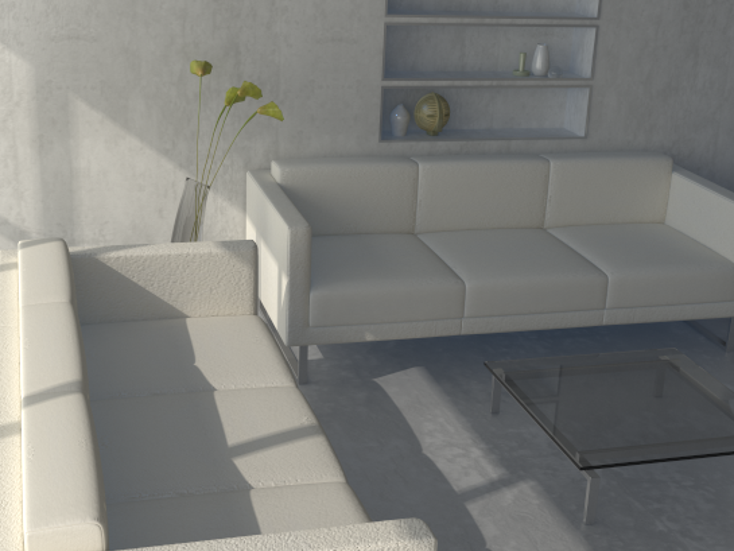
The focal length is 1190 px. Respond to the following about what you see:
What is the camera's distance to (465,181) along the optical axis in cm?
481

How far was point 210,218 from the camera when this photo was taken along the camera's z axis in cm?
483

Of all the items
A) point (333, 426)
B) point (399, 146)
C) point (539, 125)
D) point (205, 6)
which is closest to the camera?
point (333, 426)

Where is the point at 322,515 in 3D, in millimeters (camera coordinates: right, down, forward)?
(-100, 539, 2673)

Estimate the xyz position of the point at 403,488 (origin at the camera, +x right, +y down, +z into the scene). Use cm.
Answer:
(11, 64, 358)

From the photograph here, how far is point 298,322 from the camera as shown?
417cm

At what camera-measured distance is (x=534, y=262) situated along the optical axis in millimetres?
4491

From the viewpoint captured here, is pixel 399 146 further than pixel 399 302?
Yes

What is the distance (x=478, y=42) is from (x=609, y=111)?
64 centimetres

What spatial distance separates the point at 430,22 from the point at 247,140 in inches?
34.4

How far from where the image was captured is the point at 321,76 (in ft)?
15.6

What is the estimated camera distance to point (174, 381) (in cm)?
334

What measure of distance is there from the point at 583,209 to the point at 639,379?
1215mm

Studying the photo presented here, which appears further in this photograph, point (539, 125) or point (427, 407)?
point (539, 125)

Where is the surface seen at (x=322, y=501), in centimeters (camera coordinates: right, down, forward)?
(-10, 52, 273)

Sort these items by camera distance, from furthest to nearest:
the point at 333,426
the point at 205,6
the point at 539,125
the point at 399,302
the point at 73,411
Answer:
1. the point at 539,125
2. the point at 205,6
3. the point at 399,302
4. the point at 333,426
5. the point at 73,411

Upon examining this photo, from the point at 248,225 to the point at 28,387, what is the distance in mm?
2223

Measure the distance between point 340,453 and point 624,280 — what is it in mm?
1365

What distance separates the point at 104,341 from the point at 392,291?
109 cm

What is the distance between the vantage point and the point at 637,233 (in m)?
4.90

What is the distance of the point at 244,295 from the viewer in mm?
3870

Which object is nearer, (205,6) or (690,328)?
(205,6)

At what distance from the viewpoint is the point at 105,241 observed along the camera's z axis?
4.75 metres
